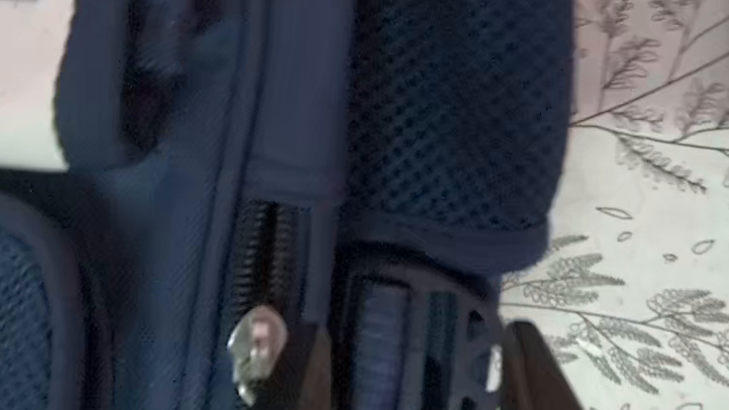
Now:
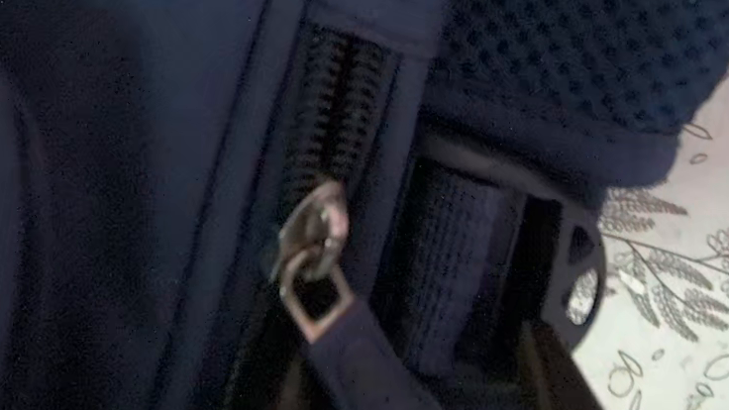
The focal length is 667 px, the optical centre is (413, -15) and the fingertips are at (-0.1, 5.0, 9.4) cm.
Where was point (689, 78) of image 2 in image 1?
[522, 187]
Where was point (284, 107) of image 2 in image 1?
[232, 255]
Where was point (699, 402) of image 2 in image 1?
out of view
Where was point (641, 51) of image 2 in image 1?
[487, 174]
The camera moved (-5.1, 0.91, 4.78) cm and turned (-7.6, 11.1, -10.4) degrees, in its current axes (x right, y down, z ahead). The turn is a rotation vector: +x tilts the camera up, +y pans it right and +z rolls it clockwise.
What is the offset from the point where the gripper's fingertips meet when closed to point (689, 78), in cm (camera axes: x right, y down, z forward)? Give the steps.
Match in image 1: (522, 187)
Lens distortion: small
With the camera's turn undone = (522, 187) rotated by (7.6, -11.1, 10.4) degrees = (362, 97)
Parallax in x = 362 − 689 = -327 px
Pixels from centre = 362 − 413 = -51 px
Depth = (focal length × move right − pixels from centre × move ahead) ÷ parallax = (667 × (-5.1) − (-51) × 4.78) ÷ (-327) = (-3401.7 − (-243.78)) ÷ (-327) = -3157.92 ÷ (-327) = 9.7 cm
Right of the camera = (x − centre x) × depth ÷ focal length = (689 − 413) × 9.7 ÷ 667 = 4.0 cm
Down from the camera = (y − centre y) × depth ÷ focal length = (78 − (-15)) × 9.7 ÷ 667 = 1.4 cm
From the fingertips = (right, down, depth) − fingertips = (4.0, 1.4, 9.7) − (-0.1, 5.0, 9.4) = (4.1, -3.6, 0.3) cm
Between the fingers? no
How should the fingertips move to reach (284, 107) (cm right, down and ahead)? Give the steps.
Match in image 1: (232, 255)
Lens distortion: small
With the camera's turn undone = (232, 255) rotated by (7.6, -11.1, 10.4) degrees = (54, 124)
Parallax in x = 54 − 284 = -230 px
Pixels from centre = 54 − 413 = -359 px
Depth = (focal length × move right − pixels from centre × move ahead) ÷ parallax = (667 × (-5.1) − (-359) × 4.78) ÷ (-230) = (-3401.7 − (-1716.02)) ÷ (-230) = -1685.68 ÷ (-230) = 7.3 cm
Right of the camera = (x − centre x) × depth ÷ focal length = (284 − 413) × 7.3 ÷ 667 = -1.4 cm
Down from the camera = (y − centre y) × depth ÷ focal length = (107 − (-15)) × 7.3 ÷ 667 = 1.3 cm
From the fingertips = (right, down, depth) − fingertips = (-1.4, 1.3, 7.3) − (-0.1, 5.0, 9.4) = (-1.3, -3.7, -2.1) cm
Between the fingers? no
